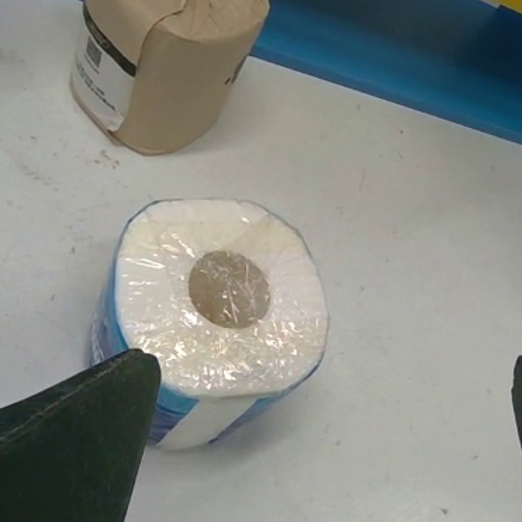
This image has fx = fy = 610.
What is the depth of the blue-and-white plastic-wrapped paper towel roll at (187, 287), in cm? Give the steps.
Physical size ≈ 10.6 cm
Edge pixels: (133, 218), (275, 400)
Apparent size = √((275 - 133)² + (400 - 218)²) = 231 px
Distance from the camera = focal length × physical size / apparent size = 610 × 10.6 / 231 = 28.0 cm
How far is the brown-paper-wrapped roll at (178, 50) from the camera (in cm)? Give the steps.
Physical size ≈ 9.2 cm
Edge pixels: (88, 36), (242, 60)
Apparent size = √((242 - 88)² + (60 - 36)²) = 156 px
Distance from the camera = focal length × physical size / apparent size = 610 × 9.2 / 156 = 36.0 cm
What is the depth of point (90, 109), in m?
0.41
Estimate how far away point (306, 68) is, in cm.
53.4
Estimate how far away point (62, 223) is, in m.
0.38
